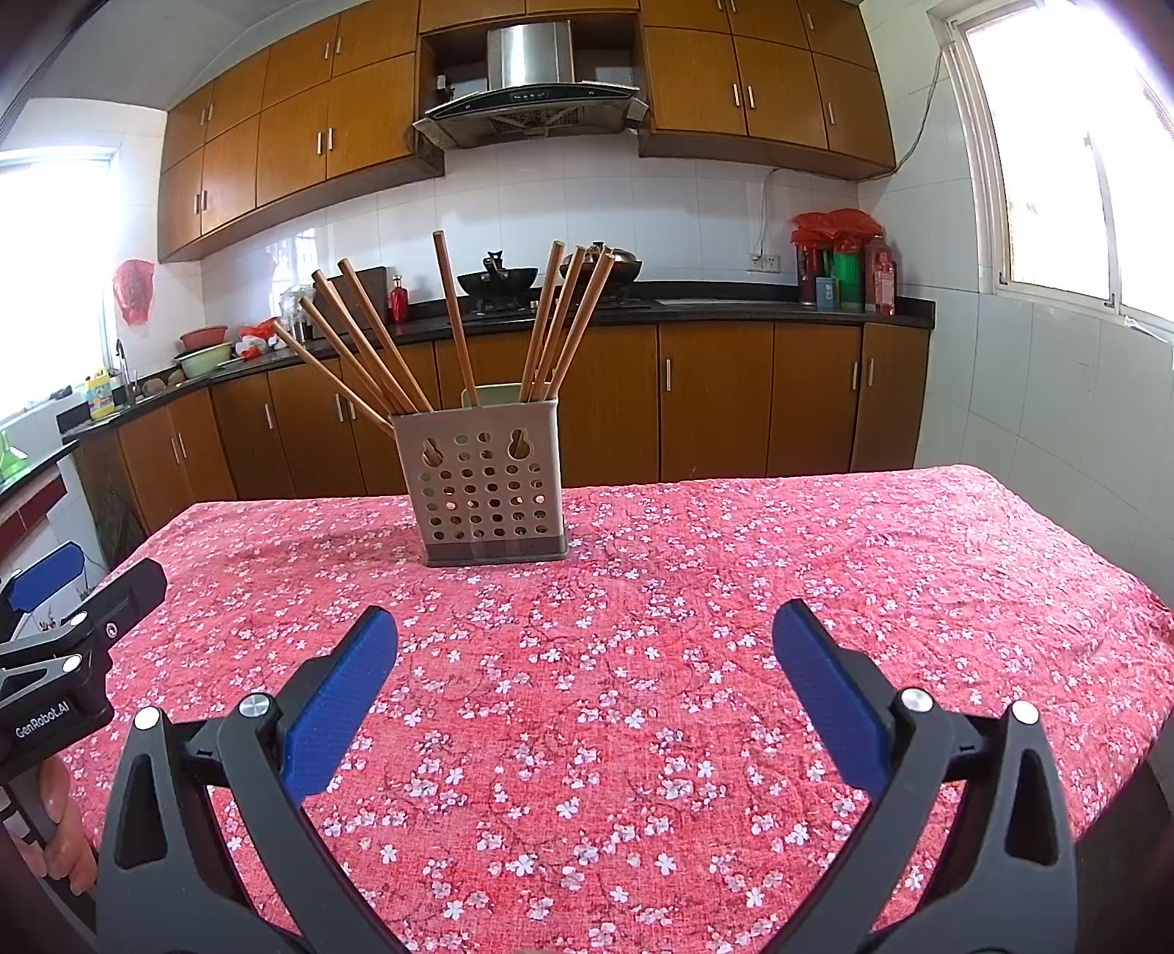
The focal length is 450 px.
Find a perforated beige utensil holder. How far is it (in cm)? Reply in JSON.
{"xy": [483, 475], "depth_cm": 35.2}
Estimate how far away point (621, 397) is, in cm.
151.3
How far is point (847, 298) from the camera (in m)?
1.64
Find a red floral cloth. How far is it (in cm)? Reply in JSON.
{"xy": [585, 756], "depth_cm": 20.8}
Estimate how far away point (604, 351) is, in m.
1.45
